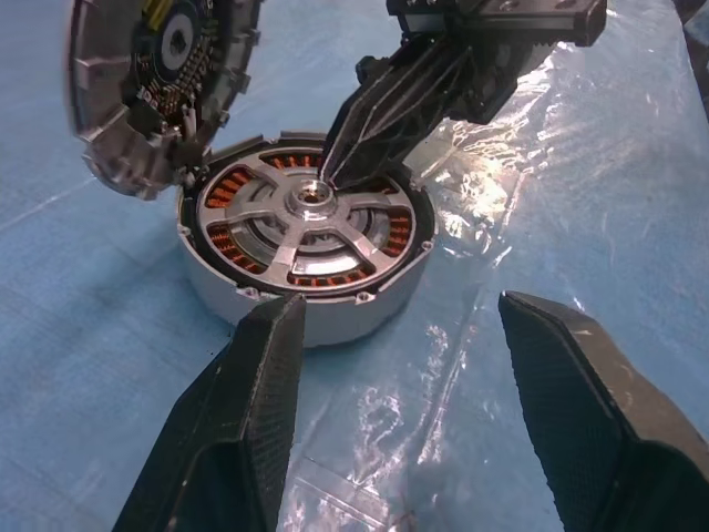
Guess how far point (680, 81) is from the lens.
Options: 15 in | 7 in
15 in

What's the distance from my viewpoint to point (96, 102)?
Options: 3 in | 4 in | 2 in
4 in

How distant is point (680, 81) from point (659, 244)?
Options: 10 in | 15 in
10 in

